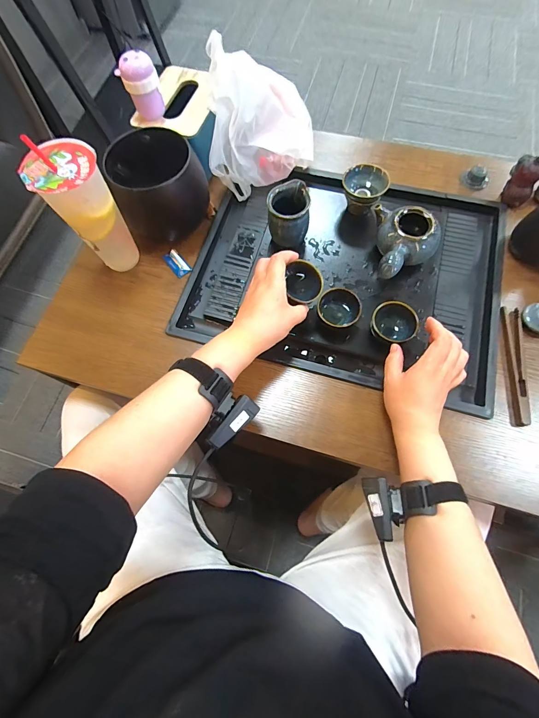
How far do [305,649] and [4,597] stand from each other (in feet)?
0.742

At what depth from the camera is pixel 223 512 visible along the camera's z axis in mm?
916

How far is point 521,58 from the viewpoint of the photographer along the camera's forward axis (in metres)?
1.792

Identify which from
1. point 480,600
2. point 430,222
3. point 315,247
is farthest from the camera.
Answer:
point 315,247

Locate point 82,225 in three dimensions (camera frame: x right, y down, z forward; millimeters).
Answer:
(-254, -182, 448)

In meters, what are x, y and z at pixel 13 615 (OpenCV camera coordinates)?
(-0.155, 0.155, 0.199)

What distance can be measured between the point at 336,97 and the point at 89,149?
65.49 inches

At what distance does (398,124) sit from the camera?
5.117 feet

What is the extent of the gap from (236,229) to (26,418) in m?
1.000

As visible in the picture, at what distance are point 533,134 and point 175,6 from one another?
77.99 inches

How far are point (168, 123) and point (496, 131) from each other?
1.691m

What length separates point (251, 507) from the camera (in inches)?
36.00

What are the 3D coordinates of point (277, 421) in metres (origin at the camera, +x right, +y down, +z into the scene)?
(0.011, 0.087, 0.461)

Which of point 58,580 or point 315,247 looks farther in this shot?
point 315,247

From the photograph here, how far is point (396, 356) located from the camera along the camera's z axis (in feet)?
1.450

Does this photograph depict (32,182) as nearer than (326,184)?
Yes

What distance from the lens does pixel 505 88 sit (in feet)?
5.382

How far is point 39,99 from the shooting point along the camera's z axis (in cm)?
110.9

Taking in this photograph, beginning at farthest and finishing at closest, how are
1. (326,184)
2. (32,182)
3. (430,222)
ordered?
(326,184) > (430,222) > (32,182)

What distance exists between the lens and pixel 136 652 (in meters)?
0.222

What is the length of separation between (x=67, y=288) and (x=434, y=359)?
583 millimetres

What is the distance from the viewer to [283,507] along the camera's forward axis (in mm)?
902

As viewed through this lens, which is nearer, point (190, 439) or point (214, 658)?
point (214, 658)
